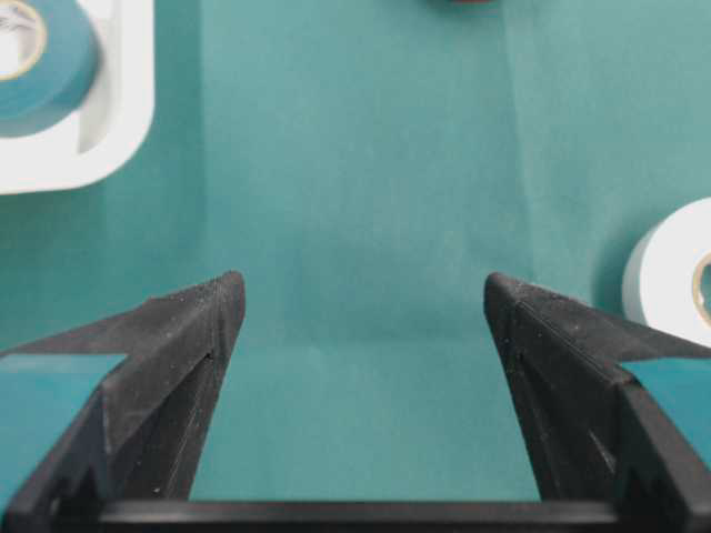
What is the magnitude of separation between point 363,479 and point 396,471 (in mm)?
13

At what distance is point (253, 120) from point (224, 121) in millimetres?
12

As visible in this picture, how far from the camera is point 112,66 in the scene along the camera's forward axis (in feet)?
1.019

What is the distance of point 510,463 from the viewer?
0.906 ft

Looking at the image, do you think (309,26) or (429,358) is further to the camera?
(309,26)

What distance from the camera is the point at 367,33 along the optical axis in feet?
1.061

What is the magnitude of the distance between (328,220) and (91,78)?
0.117m

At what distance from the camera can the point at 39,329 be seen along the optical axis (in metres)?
0.285

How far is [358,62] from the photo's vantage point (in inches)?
12.56

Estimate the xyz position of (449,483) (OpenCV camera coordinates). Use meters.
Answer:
(0.036, 0.089, 0.274)

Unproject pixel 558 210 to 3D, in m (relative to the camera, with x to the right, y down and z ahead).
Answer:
(0.086, -0.016, 0.303)

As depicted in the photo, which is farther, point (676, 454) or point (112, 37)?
point (112, 37)

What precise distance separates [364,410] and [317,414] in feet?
0.061

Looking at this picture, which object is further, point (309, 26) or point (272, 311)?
point (309, 26)

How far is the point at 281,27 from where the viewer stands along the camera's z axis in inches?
12.70

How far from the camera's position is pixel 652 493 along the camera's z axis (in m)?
0.084

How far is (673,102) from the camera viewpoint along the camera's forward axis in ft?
1.044

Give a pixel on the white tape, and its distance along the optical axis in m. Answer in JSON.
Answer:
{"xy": [671, 277], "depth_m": 0.276}
